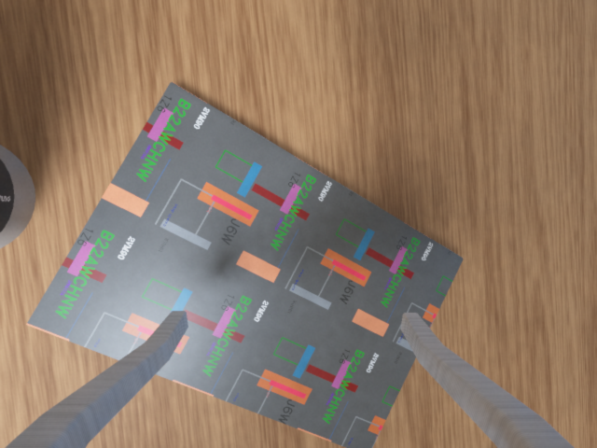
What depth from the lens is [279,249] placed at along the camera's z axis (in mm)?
178

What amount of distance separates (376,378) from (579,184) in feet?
0.810

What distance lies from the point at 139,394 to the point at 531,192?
1.095 ft

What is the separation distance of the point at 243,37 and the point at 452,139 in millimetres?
171

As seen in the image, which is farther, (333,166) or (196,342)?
(333,166)

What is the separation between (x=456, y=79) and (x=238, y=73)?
168 mm

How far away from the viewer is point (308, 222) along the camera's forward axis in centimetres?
18.2

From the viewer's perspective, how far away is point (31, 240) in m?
0.158

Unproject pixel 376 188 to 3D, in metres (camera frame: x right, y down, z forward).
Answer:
(0.058, -0.027, 0.200)

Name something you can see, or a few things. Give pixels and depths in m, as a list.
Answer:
- book (250, 275): 0.175 m

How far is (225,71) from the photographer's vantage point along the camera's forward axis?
17.7cm

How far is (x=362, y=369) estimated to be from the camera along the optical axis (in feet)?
0.632

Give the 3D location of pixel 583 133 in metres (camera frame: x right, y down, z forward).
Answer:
(0.252, -0.080, 0.238)

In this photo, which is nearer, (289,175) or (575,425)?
(289,175)

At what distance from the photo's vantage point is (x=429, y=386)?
0.215 metres

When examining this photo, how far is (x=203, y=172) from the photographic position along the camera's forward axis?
167 mm

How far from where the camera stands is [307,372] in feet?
0.606
